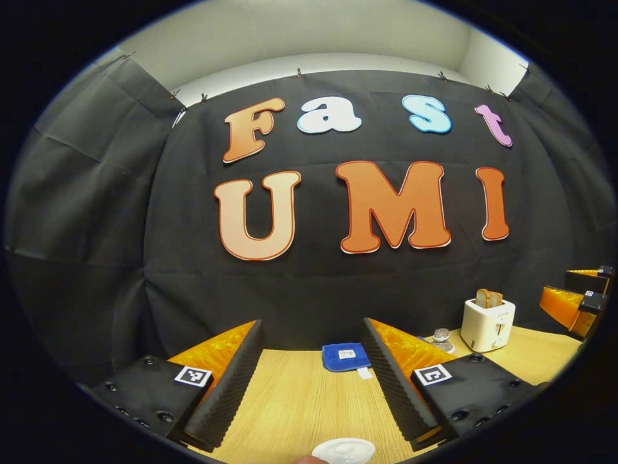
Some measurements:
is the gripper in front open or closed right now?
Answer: it's open
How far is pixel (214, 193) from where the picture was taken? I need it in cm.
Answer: 68.9 centimetres
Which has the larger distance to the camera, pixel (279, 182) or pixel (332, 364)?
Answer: Pixel (279, 182)
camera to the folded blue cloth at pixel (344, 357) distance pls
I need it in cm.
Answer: 51.7 centimetres
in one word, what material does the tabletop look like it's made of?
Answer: wood
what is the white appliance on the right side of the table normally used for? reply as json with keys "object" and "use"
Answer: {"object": "toaster", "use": "toasting bread"}
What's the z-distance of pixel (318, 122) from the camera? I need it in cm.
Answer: 67.9 centimetres
